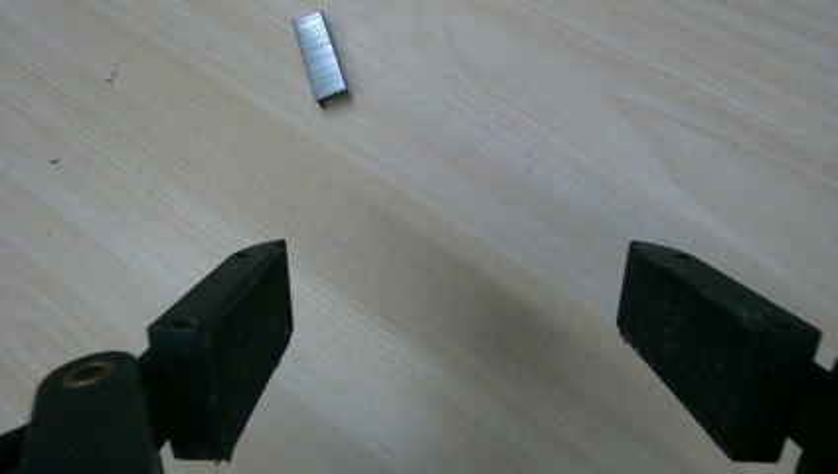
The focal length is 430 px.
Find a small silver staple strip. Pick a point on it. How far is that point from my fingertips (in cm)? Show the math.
Where the fingertips would meet: pixel (452, 261), depth ≈ 11.2 cm
Small silver staple strip: pixel (327, 79), depth ≈ 15.9 cm
Ahead = object depth - fingertip depth = 15.9 - 11.2 = 4.7 cm
Right of the fingertips ≈ -4.3 cm
Down from the fingertips ≈ -6.5 cm
Total distance = sqrt(ahead^2 + right^2 + down^2) = sqrt(4.7^2 + (-4.3)^2 + (-6.5)^2) = 9.1 cm
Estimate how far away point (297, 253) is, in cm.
15.8
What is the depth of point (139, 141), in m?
0.174
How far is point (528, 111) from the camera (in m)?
0.155
